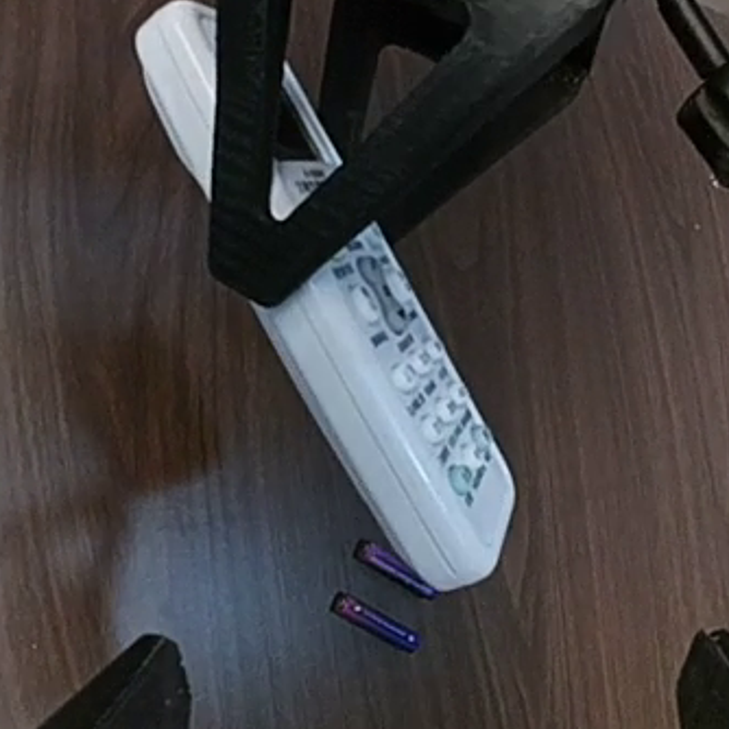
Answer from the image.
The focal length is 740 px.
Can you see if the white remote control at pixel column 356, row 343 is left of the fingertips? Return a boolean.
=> true
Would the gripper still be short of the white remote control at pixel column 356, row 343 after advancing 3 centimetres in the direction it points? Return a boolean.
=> true
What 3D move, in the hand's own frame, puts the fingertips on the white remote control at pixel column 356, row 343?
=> left by 1.4 centimetres, up by 2.4 centimetres and forward by 5.5 centimetres
